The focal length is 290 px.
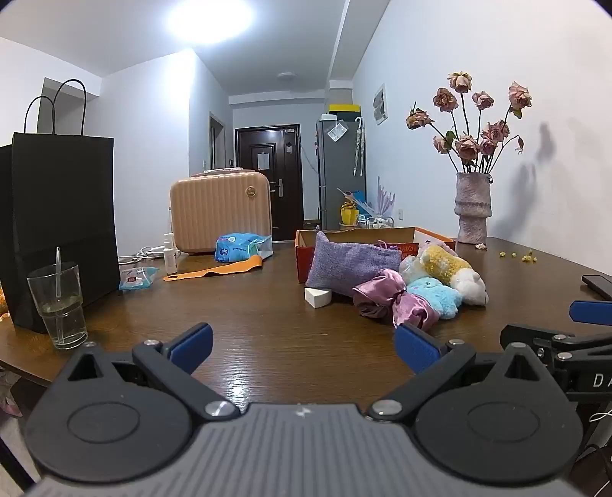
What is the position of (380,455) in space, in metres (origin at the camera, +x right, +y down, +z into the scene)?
(0.014, 0.038, 0.043)

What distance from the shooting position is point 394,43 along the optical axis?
5.742ft

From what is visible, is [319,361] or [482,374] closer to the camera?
[482,374]

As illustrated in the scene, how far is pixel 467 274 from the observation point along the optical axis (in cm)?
38.2

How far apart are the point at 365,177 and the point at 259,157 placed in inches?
93.38

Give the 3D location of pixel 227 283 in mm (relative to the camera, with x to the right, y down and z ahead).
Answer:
(-157, 57, 564)

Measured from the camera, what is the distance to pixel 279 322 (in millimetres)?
385

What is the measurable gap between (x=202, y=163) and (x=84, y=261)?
3.22 meters

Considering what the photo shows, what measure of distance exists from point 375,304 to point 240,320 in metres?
0.19

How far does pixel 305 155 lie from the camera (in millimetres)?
4923

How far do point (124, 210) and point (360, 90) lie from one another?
321.2 centimetres

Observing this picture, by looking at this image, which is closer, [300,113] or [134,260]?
[134,260]

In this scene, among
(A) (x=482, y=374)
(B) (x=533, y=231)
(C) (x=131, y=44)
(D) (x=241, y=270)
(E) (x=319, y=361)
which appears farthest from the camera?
(C) (x=131, y=44)

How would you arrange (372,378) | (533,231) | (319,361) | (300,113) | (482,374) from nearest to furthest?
1. (482,374)
2. (372,378)
3. (319,361)
4. (533,231)
5. (300,113)

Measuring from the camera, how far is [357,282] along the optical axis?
1.350 ft

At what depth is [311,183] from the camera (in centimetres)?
502.3

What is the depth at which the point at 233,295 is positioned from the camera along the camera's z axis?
49.7 cm

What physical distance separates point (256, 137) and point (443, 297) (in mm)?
5093

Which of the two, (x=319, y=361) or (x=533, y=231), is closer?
(x=319, y=361)

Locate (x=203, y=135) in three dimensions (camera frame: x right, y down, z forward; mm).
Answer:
(-1288, -1525, 3245)

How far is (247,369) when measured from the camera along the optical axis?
0.906ft

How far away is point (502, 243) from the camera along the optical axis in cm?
83.4

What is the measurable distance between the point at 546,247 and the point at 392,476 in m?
1.01
